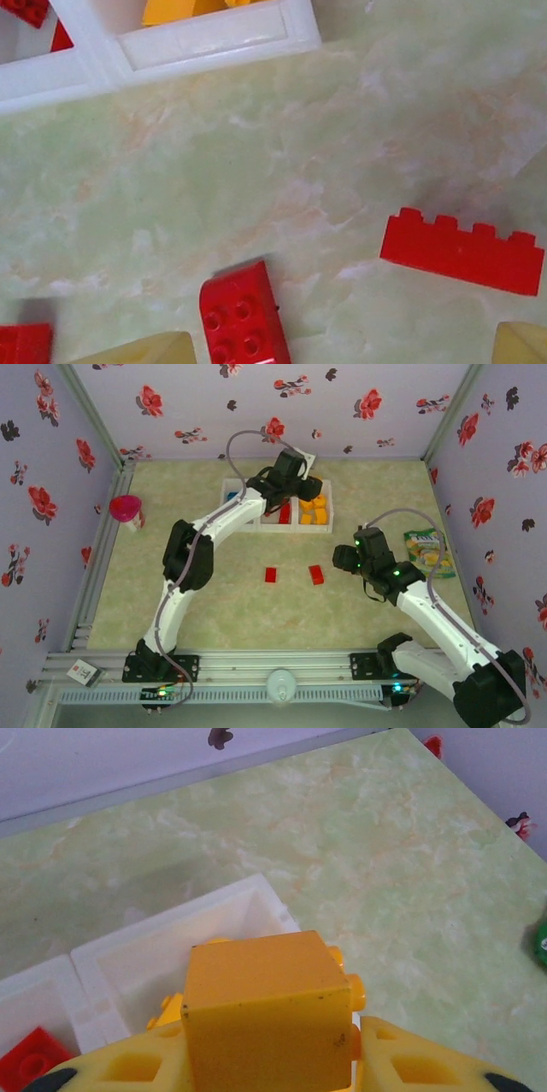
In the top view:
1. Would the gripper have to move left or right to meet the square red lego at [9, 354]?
Left.
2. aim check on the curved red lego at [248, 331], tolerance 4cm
No.
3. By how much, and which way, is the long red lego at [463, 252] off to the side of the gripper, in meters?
Right 0.051m.
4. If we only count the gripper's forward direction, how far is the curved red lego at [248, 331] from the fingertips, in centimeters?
About 9.3cm.
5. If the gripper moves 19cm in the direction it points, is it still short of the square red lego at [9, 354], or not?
No.
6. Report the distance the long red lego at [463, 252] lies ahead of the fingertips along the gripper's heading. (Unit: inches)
About 3.4in.
